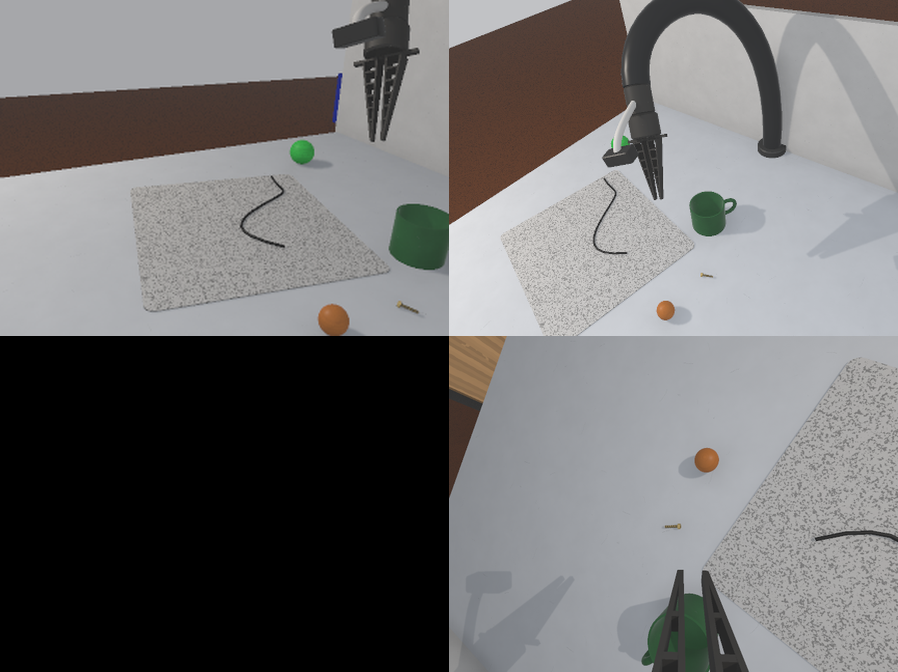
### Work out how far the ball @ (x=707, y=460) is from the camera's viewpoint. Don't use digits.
thirty-two centimetres

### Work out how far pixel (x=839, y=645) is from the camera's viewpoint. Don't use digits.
twenty-eight centimetres

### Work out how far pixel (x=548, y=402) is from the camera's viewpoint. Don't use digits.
fifty centimetres

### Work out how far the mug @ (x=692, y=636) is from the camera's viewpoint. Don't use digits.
thirty-four centimetres

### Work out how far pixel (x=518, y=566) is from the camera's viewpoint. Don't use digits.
forty-nine centimetres

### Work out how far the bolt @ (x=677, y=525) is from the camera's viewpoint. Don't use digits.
thirty-six centimetres

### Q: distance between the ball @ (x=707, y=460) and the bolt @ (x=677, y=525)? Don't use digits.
twelve centimetres

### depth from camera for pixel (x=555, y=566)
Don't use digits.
forty-five centimetres

